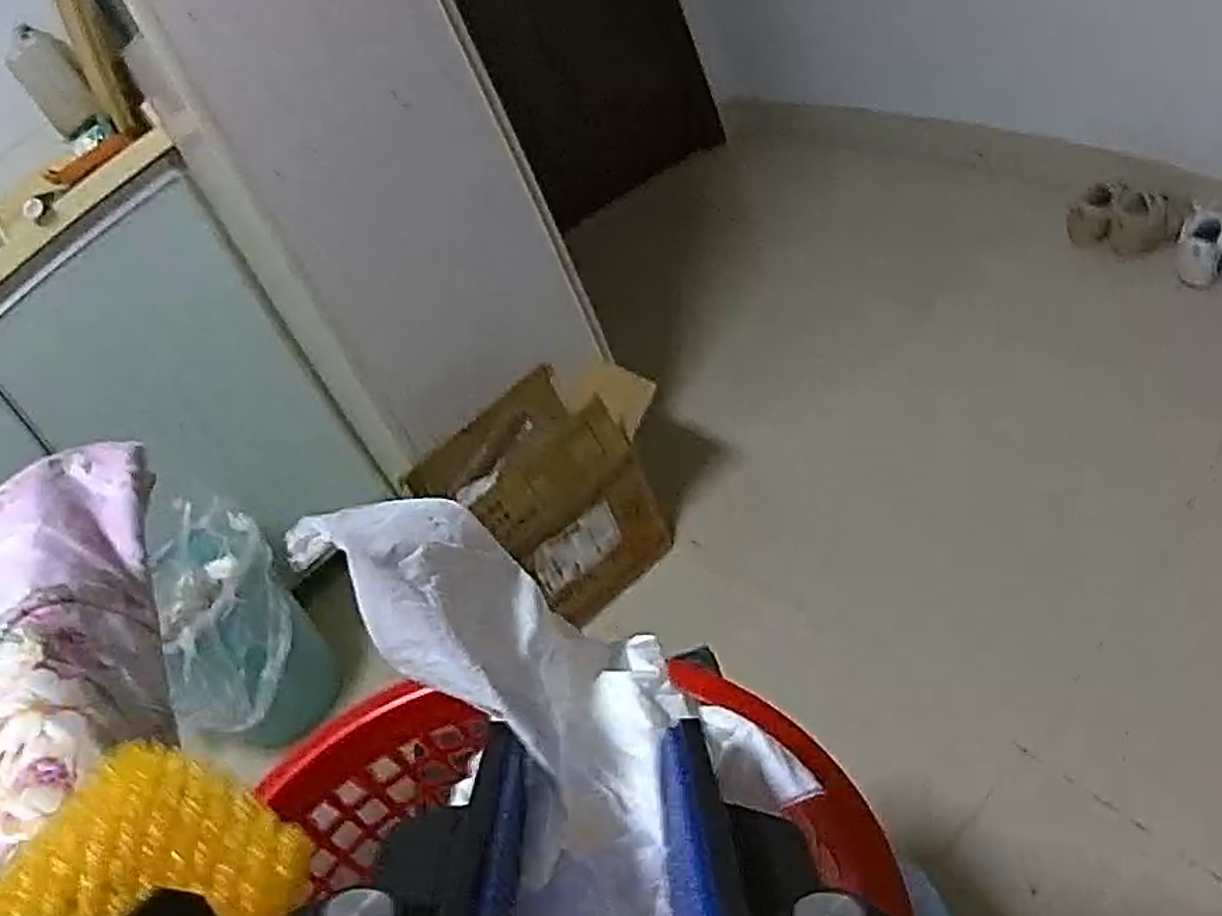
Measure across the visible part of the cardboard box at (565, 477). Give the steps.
Actual size ≈ 29.8 cm
Endpoints: (499, 400), (646, 570)
Size in pixels = √((646 - 499)² + (570 - 400)²) = 225 px
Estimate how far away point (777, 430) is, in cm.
128.7
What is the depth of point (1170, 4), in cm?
104.4
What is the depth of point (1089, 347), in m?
1.168
